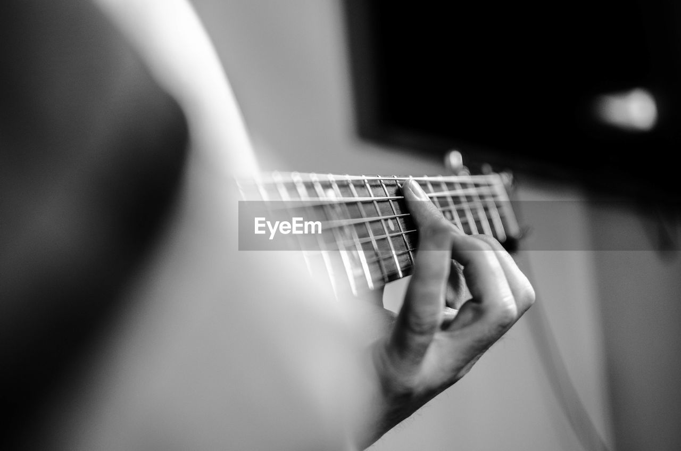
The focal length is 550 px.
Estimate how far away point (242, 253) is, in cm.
24.9
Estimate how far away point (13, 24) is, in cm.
22.1
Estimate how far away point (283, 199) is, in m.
0.264
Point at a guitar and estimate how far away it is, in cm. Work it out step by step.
Location: (370, 219)
Opposite edges: (240, 223), (513, 215)
Apparent span = √((513 − 240)² + (223 − 215)²) = 273 px
True span ≈ 15.0 cm
Distance from the camera = focal length × true span ÷ apparent span = 550 × 15.0 ÷ 273 = 30.2 cm
